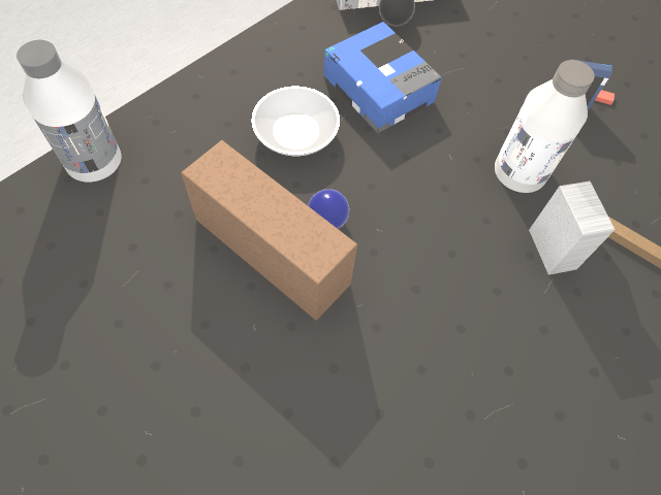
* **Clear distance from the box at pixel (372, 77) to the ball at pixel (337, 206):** 4.0 inches
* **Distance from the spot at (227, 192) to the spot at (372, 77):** 8.7 inches
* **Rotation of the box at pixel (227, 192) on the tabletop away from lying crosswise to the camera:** 41 degrees
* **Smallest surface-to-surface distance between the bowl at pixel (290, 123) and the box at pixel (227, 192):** 2.0 inches
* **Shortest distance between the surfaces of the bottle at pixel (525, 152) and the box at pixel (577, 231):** 1.7 inches
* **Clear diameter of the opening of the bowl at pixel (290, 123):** 3.3 inches
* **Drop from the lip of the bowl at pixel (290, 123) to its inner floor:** 0.7 inches
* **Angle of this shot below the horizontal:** 62 degrees
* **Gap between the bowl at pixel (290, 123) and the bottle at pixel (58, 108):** 5.4 inches
